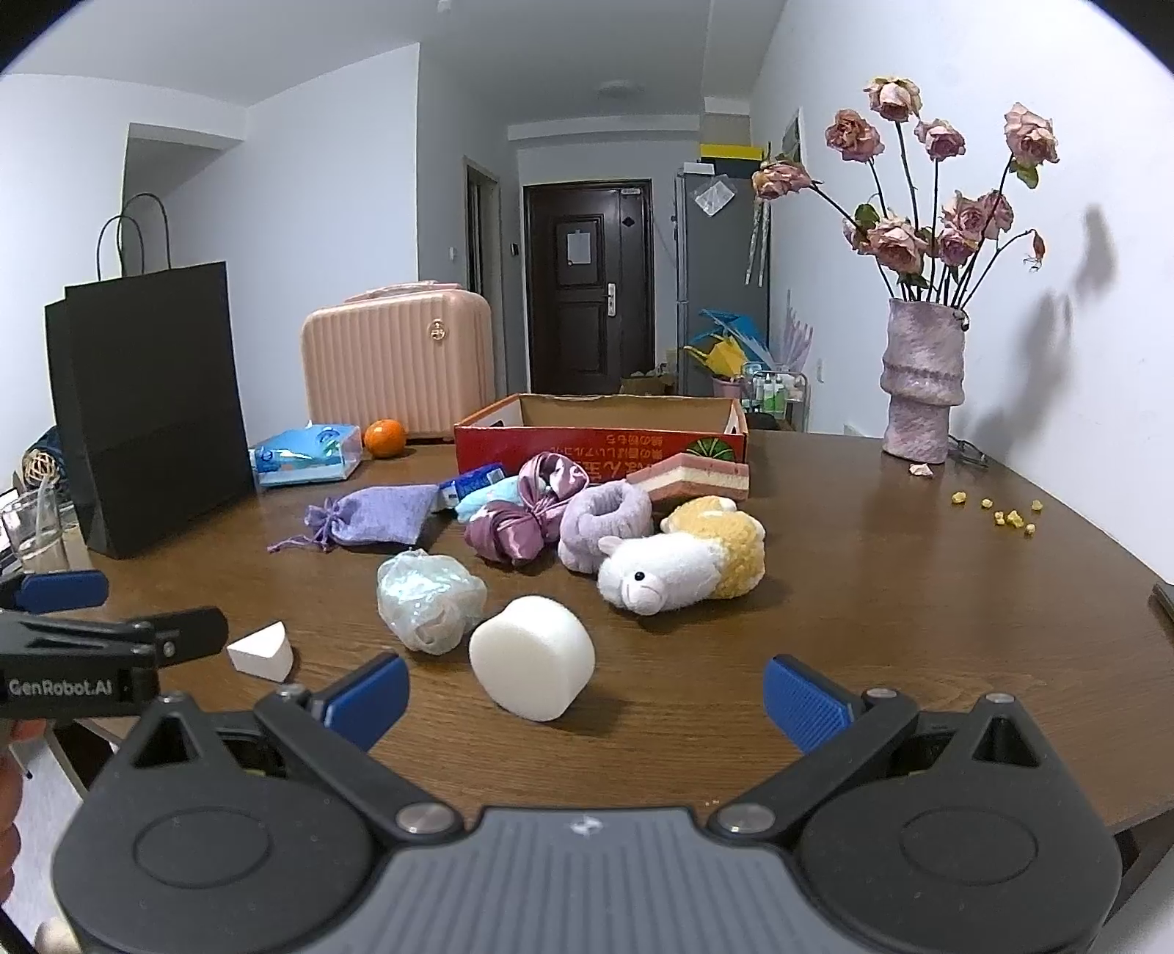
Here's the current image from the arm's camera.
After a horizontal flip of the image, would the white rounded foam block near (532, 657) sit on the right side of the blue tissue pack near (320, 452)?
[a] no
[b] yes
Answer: a
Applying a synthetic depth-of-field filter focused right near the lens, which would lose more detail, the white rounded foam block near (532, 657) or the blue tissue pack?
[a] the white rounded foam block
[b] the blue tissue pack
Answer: b
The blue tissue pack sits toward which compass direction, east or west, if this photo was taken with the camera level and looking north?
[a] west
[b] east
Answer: a
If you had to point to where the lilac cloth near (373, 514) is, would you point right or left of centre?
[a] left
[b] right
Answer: a
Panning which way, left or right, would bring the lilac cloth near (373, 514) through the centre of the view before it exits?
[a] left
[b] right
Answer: a
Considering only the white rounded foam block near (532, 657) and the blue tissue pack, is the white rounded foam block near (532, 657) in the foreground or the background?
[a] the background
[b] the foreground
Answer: b
